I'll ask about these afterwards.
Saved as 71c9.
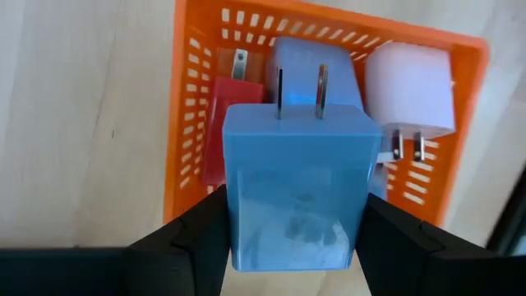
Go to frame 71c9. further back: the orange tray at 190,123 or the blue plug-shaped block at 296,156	orange tray
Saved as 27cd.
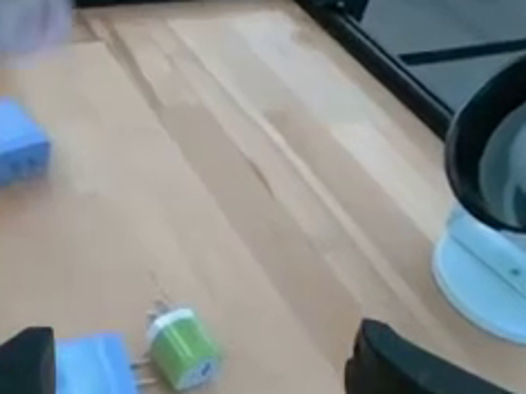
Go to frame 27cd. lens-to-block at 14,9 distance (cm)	29.3
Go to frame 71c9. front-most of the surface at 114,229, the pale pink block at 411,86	pale pink block at 411,86
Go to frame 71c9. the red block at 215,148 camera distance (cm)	13.2
